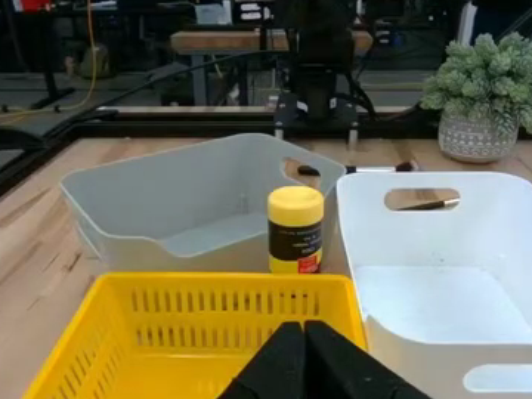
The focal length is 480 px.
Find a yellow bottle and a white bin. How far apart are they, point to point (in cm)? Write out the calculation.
Yellow bottle: pixel (296, 203), depth ≈ 28.2 cm
White bin: pixel (519, 324), depth ≈ 33.0 cm
Gap in the image plane ≈ 17.6 cm
Depth gap = 33.0 − 28.2 = 4.8 cm
Total distance = √(gap in the image plane² + depth gap²) = √(17.6² + 4.8²) = 18.2 cm
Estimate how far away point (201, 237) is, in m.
0.45
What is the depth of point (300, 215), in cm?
28.0
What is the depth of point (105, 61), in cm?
400.7
